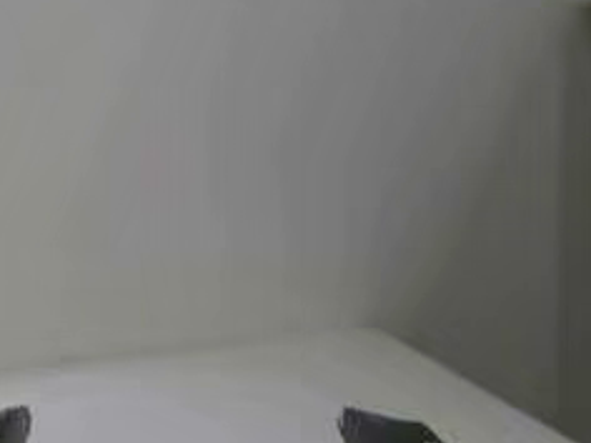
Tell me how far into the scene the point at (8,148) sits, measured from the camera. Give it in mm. 677 mm
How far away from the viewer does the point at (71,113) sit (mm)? 690 mm
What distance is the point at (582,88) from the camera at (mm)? 825 mm
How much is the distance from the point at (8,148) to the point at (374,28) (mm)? 343 mm
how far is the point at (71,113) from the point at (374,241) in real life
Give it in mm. 300 mm
